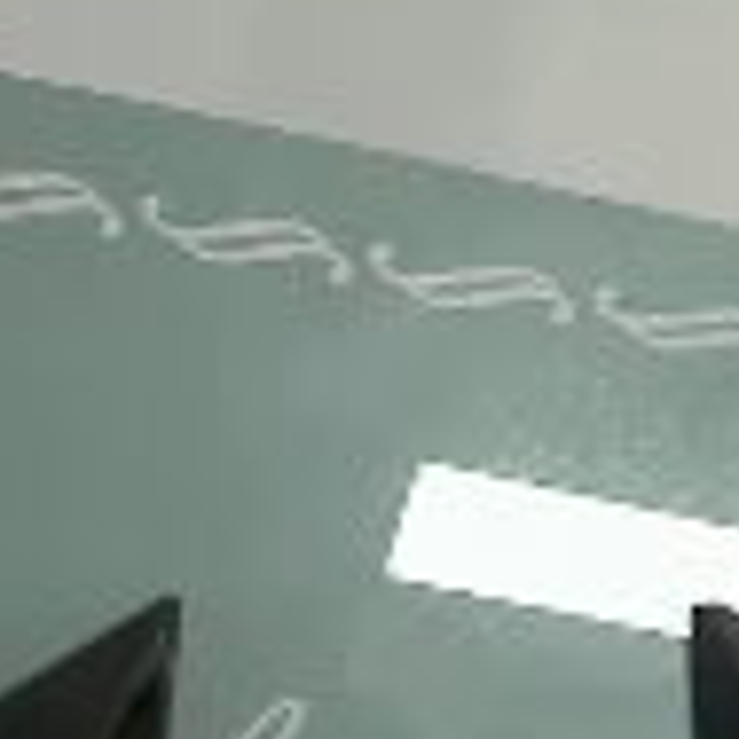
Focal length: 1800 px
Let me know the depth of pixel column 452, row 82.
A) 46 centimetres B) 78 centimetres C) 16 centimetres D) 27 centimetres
D
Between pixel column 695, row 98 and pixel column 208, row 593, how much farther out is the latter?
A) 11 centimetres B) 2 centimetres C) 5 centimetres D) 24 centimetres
C
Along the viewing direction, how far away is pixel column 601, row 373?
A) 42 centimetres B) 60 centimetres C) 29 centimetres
C
